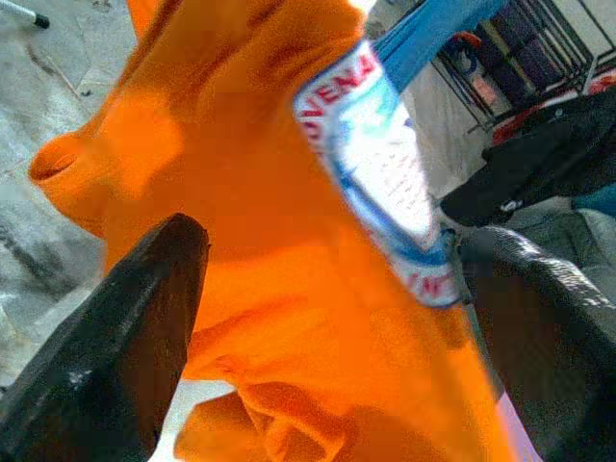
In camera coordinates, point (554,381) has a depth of 7.0 cm.
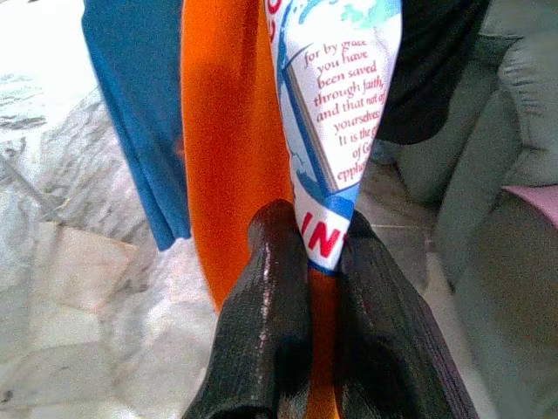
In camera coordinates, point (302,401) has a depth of 6.4 cm.
